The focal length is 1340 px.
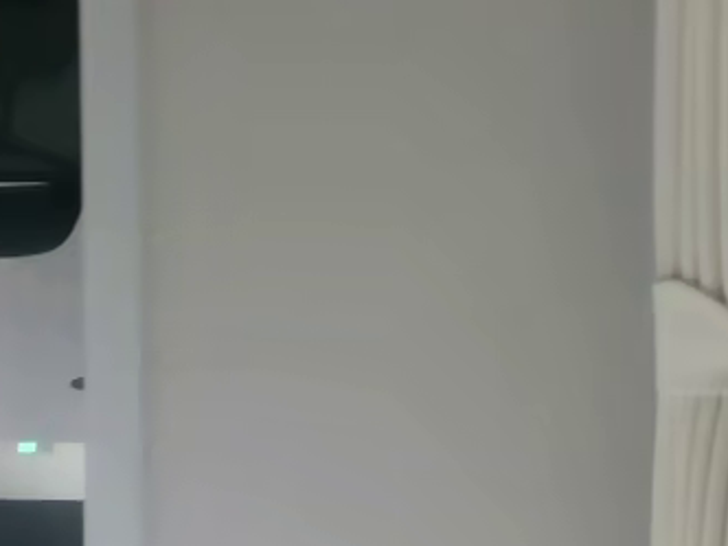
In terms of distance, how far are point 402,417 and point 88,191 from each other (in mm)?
426

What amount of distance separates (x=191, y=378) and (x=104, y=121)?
0.974 feet

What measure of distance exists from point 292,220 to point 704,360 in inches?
19.30

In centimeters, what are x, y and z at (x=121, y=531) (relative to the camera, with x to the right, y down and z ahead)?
(-26.9, 28.8, 150.3)

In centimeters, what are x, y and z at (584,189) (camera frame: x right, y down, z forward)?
(22.6, -8.6, 136.8)

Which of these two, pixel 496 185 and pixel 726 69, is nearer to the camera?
pixel 726 69

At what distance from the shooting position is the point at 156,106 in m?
1.467

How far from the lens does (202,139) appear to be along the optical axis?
145.9cm

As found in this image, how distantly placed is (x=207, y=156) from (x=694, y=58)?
1.824 ft

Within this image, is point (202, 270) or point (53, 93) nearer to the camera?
point (202, 270)

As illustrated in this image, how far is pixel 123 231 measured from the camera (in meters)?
1.485

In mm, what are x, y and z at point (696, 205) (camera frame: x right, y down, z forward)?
(288, -59, 1157)

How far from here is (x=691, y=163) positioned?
45.56 inches

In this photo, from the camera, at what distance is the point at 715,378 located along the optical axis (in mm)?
1148

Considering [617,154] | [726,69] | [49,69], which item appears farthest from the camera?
[49,69]

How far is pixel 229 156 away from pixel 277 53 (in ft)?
0.401

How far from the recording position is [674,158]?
117.7 centimetres

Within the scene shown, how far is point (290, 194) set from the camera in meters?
1.443

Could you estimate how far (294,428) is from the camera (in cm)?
145.7

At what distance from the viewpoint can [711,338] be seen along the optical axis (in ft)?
3.761

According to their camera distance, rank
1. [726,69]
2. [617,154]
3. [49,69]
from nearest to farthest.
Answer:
[726,69]
[617,154]
[49,69]

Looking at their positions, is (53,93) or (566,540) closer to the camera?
(566,540)

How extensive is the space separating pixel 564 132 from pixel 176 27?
0.432 m
